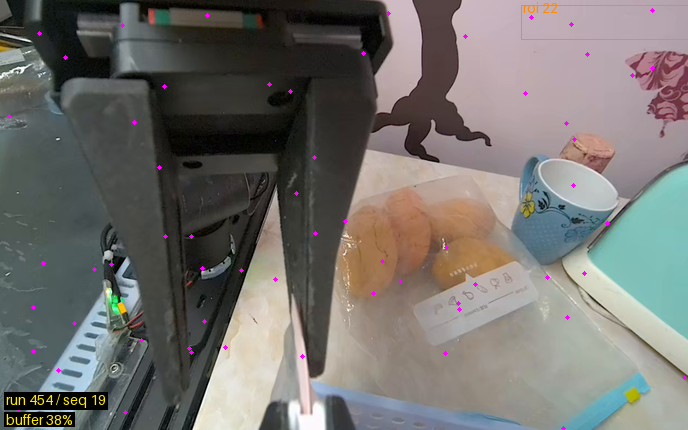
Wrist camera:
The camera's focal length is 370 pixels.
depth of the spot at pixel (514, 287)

about 383 millimetres

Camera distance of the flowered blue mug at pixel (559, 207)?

about 412 millimetres

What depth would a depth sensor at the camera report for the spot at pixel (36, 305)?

about 335 millimetres

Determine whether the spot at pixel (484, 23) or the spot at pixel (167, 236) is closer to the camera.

the spot at pixel (167, 236)

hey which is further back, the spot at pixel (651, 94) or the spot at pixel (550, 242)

the spot at pixel (651, 94)

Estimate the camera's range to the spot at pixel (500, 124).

about 615 millimetres

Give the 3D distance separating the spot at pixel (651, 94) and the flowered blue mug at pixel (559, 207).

about 290 millimetres

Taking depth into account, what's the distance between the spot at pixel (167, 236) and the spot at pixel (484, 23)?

about 549 millimetres

